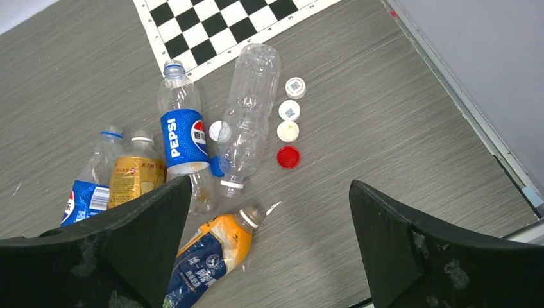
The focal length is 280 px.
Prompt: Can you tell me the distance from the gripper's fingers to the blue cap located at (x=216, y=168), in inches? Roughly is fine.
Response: Estimated at 10 inches.

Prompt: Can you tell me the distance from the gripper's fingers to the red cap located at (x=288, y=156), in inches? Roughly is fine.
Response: Estimated at 9 inches.

